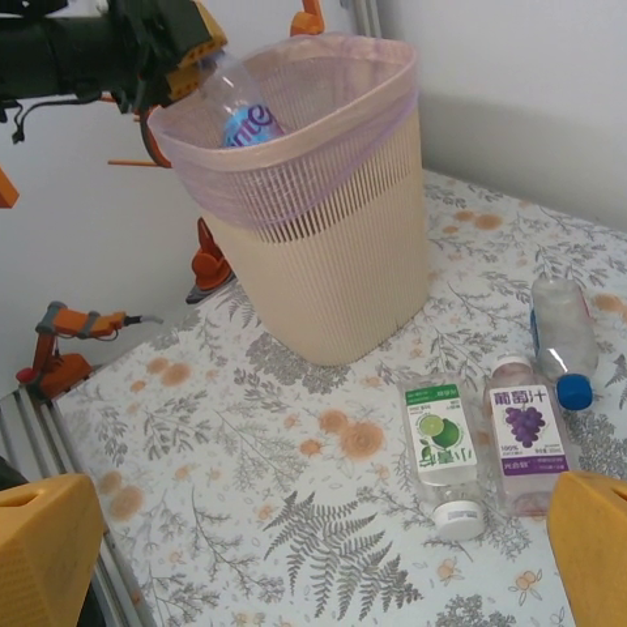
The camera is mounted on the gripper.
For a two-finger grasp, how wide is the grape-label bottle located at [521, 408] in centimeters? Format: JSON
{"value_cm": 6.2}
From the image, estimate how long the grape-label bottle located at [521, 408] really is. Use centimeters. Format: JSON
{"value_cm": 15.1}
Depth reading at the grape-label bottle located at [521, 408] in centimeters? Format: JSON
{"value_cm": 47.6}
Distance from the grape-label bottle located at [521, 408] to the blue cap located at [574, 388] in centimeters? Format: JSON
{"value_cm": 5.4}
